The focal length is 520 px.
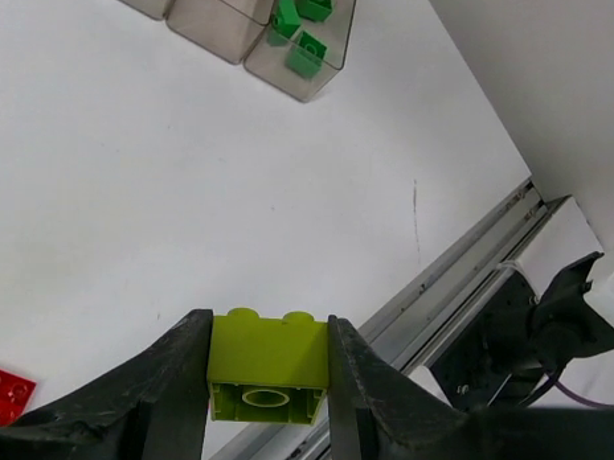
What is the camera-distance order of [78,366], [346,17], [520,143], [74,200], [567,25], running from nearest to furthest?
1. [78,366]
2. [74,200]
3. [346,17]
4. [567,25]
5. [520,143]

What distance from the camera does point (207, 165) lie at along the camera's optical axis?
1.472 feet

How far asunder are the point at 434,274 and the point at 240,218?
0.236 metres

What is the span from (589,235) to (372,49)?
1.319ft

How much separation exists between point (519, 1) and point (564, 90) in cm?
12.6

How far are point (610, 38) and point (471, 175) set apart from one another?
22.2 cm

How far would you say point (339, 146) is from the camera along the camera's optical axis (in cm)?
54.2

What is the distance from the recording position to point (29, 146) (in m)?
0.373

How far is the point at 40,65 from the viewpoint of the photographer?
39.8 centimetres

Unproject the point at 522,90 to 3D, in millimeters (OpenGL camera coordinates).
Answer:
(292, 189, -728)

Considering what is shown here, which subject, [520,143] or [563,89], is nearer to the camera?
[563,89]

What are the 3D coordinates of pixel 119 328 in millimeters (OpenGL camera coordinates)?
(-135, -71, -365)

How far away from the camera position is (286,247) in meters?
0.466

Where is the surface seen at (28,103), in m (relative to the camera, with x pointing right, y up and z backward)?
(-0.206, 0.094, -0.383)

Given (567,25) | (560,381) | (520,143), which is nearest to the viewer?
(560,381)

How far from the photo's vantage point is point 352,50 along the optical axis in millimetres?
601

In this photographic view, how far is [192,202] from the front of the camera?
430 millimetres

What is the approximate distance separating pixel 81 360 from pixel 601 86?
66.2 centimetres

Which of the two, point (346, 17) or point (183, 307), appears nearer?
point (183, 307)

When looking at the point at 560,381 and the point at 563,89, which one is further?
the point at 563,89

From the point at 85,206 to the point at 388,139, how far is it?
33.6cm

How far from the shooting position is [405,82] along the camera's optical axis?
2.077ft

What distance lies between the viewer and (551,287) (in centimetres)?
49.3
